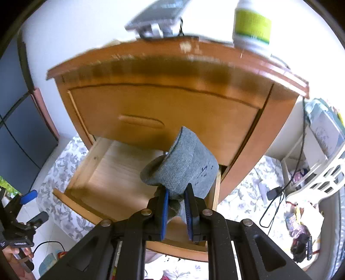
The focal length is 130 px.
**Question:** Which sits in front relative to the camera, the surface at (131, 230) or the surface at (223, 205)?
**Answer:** The surface at (131, 230).

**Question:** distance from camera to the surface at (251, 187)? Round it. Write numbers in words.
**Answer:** Fifty-one centimetres.

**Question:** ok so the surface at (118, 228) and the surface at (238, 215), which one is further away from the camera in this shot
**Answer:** The surface at (238, 215).

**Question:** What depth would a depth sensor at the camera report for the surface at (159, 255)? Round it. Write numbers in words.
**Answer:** Twenty-seven centimetres.

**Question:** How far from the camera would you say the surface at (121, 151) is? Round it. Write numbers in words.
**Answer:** Forty-one centimetres.

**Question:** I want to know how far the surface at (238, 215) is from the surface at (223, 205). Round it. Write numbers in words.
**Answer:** Eight centimetres.

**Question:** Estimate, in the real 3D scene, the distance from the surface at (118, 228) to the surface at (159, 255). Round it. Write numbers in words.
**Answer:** Thirty-one centimetres.

